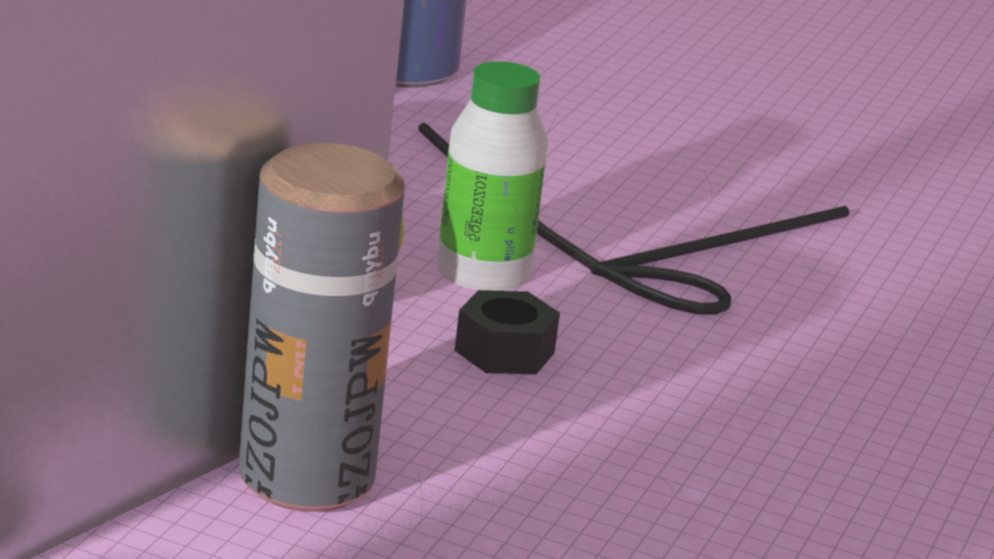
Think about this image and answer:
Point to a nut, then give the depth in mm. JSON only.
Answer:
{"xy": [506, 331], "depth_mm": 1046}

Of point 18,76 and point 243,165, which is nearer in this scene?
point 18,76

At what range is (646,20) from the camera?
146.0 cm

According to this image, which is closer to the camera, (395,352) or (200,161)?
(200,161)

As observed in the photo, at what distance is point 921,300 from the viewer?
1.163 meters

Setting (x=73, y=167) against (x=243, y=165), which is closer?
(x=73, y=167)

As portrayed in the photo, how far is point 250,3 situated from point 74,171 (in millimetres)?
92

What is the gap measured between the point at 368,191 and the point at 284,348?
6.9 centimetres

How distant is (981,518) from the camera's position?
3.253 ft

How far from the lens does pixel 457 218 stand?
1.114m

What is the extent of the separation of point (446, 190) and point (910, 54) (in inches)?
17.38

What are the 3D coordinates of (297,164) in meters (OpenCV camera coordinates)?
(-0.073, -0.042, 0.901)

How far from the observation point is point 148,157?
34.01 inches

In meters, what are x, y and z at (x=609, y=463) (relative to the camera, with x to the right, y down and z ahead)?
(0.046, 0.075, 0.998)

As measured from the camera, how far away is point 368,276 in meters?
0.898

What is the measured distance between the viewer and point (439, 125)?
1.287 meters

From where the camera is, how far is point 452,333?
1083mm

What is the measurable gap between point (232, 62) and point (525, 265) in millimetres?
279
